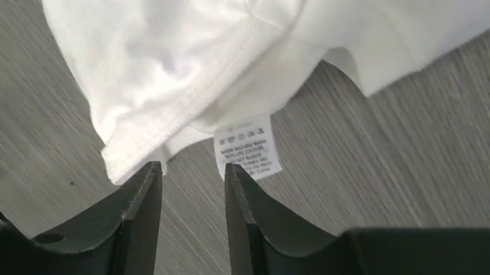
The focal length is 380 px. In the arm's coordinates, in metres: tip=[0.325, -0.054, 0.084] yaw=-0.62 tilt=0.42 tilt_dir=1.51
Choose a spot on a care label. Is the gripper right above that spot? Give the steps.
Care label: at (246, 143)
Going straight down, the gripper lands at: (214, 118)
Gap right in the picture ≈ 0.017 m
Gap up in the picture ≈ -0.004 m
Picture right, in the arm's axes = (cos(yaw), sin(yaw)) = (cos(-0.62), sin(-0.62)) = (0.814, -0.581)
Picture up, in the arm's axes = (-sin(yaw), cos(yaw)) = (0.581, 0.814)
Move = gap right · picture right + gap up · picture up = 0.017 · (0.814, -0.581) + (-0.004) · (0.581, 0.814) = (0.012, -0.013) m
Goal = tip + move = (0.325, -0.054) + (0.012, -0.013) = (0.337, -0.067) m
Length of the move = √(0.012² + (-0.013)²) = 0.018 m
Lined up (within 0.02 m)? 0.018 < 0.02, so yes
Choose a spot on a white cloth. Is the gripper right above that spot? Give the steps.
White cloth: at (193, 7)
Going straight down, the gripper lands at: (214, 118)
Gap right in the picture ≈ -0.013 m
Gap up in the picture ≈ 0.051 m
Picture right, in the arm's axes = (cos(yaw), sin(yaw)) = (cos(-0.62), sin(-0.62)) = (0.814, -0.581)
Picture up, in the arm's axes = (-sin(yaw), cos(yaw)) = (0.581, 0.814)
Move = gap right · picture right + gap up · picture up = -0.013 · (0.814, -0.581) + 0.051 · (0.581, 0.814) = (0.019, 0.049) m
Goal = tip + move = (0.325, -0.054) + (0.019, 0.049) = (0.344, -0.005) m
Length of the move = √(0.019² + 0.049²) = 0.053 m
Lined up (within 0.02 m)? 0.053 ≥ 0.02, so no
